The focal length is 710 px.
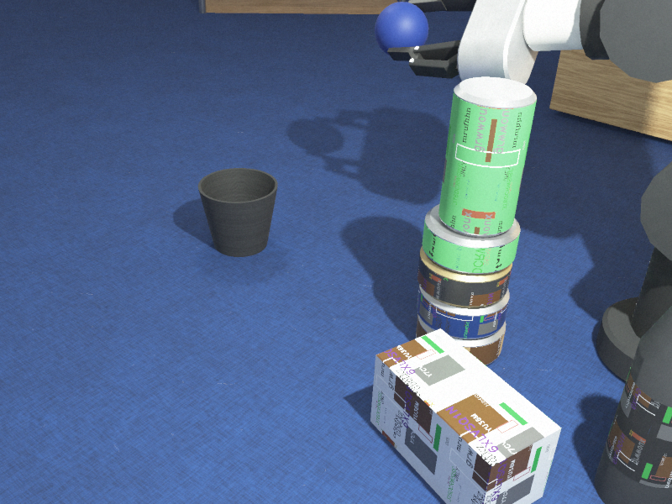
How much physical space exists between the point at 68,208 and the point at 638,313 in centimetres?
69.0

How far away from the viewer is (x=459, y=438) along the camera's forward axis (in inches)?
19.67

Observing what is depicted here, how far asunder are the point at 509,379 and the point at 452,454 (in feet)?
0.561

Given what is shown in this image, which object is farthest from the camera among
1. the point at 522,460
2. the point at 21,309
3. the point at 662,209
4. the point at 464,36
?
the point at 21,309

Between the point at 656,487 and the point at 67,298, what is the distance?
581mm

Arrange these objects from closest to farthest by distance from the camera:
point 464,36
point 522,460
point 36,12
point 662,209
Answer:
1. point 522,460
2. point 662,209
3. point 464,36
4. point 36,12

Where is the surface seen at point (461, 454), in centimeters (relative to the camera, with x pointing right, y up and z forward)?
(8.9, -14.4, 50.2)

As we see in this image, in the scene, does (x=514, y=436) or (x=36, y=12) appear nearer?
(x=514, y=436)

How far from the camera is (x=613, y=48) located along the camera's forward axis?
572mm

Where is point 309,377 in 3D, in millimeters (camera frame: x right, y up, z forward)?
(-25, -117, 655)

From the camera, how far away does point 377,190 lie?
0.990 meters

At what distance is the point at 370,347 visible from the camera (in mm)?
695

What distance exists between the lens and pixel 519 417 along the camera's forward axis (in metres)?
0.515

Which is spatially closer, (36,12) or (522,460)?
(522,460)

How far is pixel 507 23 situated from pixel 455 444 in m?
0.370

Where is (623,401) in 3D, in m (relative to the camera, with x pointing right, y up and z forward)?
(0.207, -0.108, 0.508)

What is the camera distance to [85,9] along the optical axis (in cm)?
182.2

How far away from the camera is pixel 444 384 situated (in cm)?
54.2

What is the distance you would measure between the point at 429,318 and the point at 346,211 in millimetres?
309

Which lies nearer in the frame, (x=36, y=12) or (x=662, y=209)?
(x=662, y=209)

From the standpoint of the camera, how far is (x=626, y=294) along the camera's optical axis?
2.588 ft

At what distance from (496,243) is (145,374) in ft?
1.111

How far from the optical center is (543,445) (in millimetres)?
504
